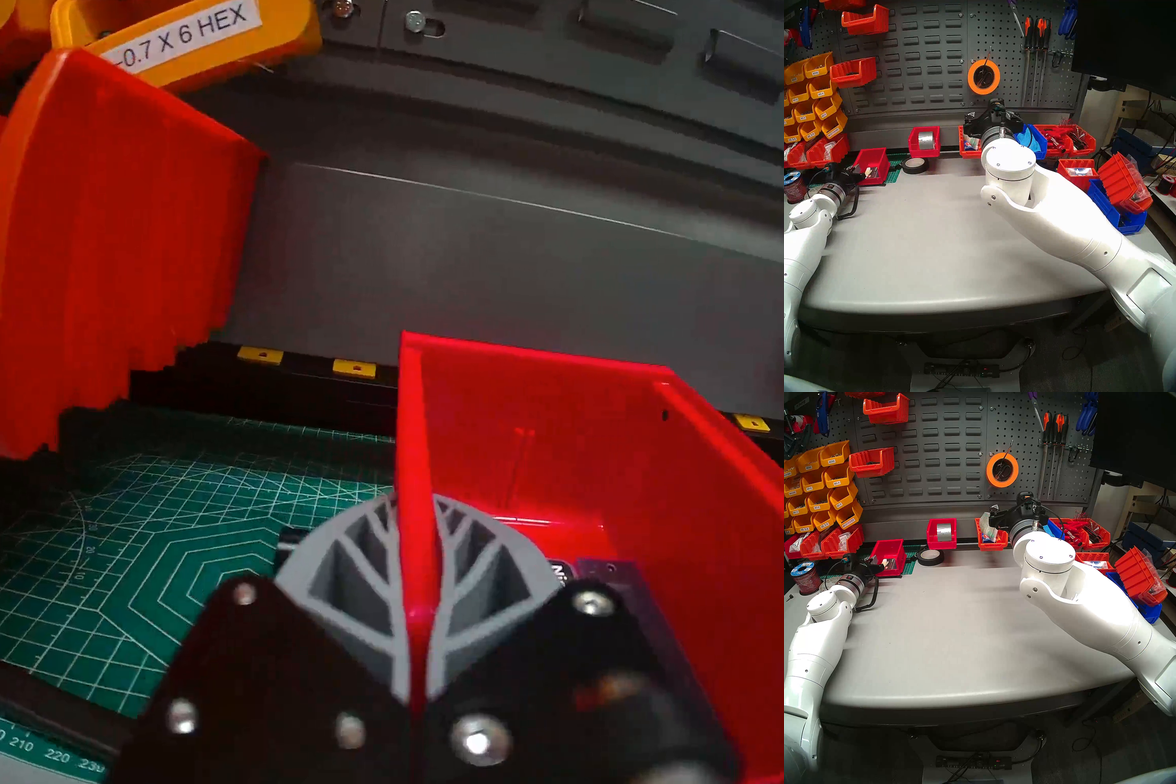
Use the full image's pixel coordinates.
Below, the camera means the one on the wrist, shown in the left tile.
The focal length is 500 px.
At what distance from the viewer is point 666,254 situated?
20.9 centimetres

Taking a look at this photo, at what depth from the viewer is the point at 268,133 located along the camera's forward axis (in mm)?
227

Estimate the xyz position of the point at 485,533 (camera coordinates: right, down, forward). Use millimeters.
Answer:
(19, 29, 100)

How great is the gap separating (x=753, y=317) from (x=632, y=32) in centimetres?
15.2

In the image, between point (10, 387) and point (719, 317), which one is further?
point (719, 317)

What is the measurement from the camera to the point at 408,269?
20.9 cm

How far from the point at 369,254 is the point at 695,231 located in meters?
0.181

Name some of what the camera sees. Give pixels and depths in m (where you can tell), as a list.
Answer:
- wall (543, 208)
- red bin (652, 490): 0.176 m

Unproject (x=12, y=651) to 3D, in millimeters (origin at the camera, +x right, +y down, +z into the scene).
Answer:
(-115, 79, 132)

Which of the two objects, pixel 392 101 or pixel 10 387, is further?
pixel 392 101

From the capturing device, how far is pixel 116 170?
9.3 centimetres

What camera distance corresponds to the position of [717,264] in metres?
0.211

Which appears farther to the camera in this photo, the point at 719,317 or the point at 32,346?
the point at 719,317

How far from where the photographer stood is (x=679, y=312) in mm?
217

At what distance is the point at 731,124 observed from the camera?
0.221 m

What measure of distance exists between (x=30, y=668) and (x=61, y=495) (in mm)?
105

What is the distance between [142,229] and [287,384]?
0.210m

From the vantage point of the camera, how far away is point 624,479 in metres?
0.193
